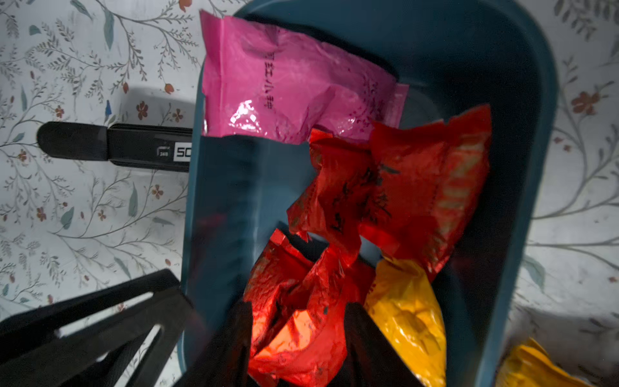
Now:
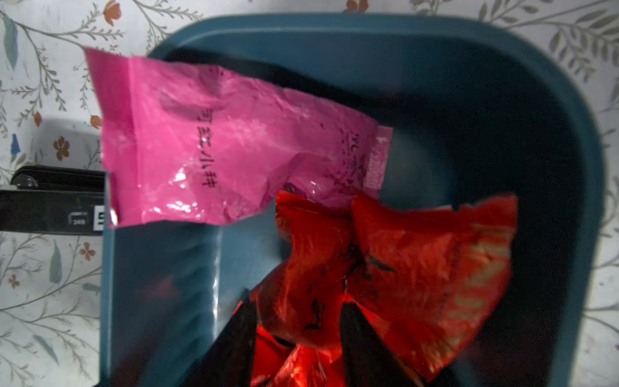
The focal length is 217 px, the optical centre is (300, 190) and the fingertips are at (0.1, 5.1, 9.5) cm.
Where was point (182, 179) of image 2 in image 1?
[250, 102]
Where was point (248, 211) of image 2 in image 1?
[292, 132]
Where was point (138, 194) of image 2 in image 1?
[220, 113]
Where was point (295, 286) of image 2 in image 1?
[324, 193]
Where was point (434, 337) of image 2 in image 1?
[430, 235]
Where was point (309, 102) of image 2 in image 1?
[340, 53]
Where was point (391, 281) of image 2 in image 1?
[396, 181]
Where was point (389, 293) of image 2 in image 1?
[395, 192]
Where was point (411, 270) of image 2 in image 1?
[411, 170]
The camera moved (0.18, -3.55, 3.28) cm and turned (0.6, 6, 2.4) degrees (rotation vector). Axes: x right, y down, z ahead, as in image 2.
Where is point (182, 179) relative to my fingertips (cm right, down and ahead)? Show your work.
Same point in image 1: (250, 102)
Lens distortion: small, but non-square pixels can throw off triangulation
Depth ~ 7.7 cm
Right of the camera = (x - centre x) * depth / focal length = (182 - 300) * 7.7 / 217 = -4.2 cm
Down from the camera = (y - centre y) * depth / focal length = (179 - 190) * 7.7 / 217 = -0.4 cm
From the fingertips = (right, down, depth) - fingertips = (-4.2, -0.4, 7.7) - (0.1, 5.1, 9.5) = (-4.3, -5.5, -1.8) cm
Between the fingers? no
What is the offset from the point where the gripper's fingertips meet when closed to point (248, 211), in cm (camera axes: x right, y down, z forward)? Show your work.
Same point in image 1: (292, 132)
Lens distortion: small, but non-square pixels can throw off triangulation
Depth ~ 8.4 cm
Right of the camera = (x - centre x) * depth / focal length = (248 - 300) * 8.4 / 217 = -2.0 cm
Down from the camera = (y - centre y) * depth / focal length = (211 - 190) * 8.4 / 217 = 0.8 cm
From the fingertips = (right, down, depth) - fingertips = (-2.0, 0.8, 8.4) - (0.1, 5.1, 9.5) = (-2.1, -4.3, -1.1) cm
Between the fingers? no
